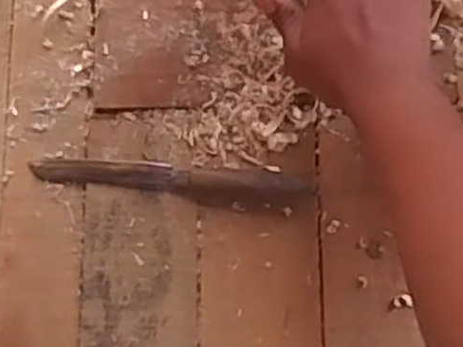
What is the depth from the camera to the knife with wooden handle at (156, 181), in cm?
54.8
